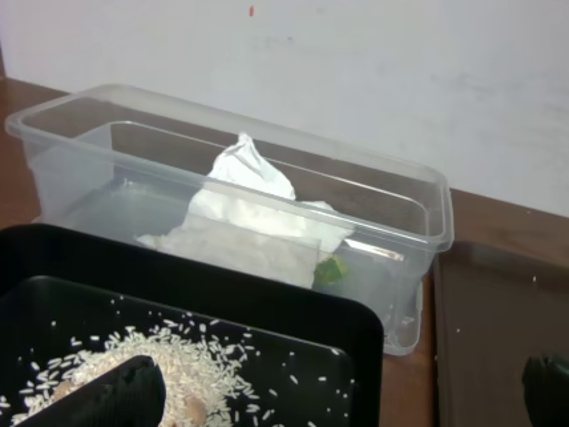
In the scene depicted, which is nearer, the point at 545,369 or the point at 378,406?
the point at 545,369

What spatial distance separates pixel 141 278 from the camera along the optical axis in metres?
0.329

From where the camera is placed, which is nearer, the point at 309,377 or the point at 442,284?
the point at 309,377

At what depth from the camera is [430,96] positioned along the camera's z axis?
1.778ft

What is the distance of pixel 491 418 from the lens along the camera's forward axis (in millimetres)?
275

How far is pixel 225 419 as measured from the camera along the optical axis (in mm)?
258

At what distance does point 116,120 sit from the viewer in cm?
43.3

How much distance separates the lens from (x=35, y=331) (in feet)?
0.983

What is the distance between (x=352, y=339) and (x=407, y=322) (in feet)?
0.178

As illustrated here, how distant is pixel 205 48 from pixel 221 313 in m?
0.406

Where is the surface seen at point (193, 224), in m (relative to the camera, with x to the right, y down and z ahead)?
(-0.067, 0.008, 0.336)

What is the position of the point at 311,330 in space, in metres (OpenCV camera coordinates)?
(0.021, 0.086, 0.315)

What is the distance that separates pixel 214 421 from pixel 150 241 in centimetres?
15.8

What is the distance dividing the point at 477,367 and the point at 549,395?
268mm

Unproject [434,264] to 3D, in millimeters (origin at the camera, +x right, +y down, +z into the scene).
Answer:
(151, 51, 420)

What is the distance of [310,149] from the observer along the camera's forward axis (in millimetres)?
414

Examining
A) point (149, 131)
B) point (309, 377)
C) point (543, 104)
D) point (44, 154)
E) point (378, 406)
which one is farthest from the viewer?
point (543, 104)

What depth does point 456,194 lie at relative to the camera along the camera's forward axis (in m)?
0.575

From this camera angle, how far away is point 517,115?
1.708 feet

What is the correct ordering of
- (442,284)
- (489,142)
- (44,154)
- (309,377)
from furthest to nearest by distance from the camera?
(489,142)
(442,284)
(44,154)
(309,377)

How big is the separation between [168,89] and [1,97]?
0.707 feet

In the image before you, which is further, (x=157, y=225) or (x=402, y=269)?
(x=157, y=225)

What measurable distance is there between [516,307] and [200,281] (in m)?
0.287
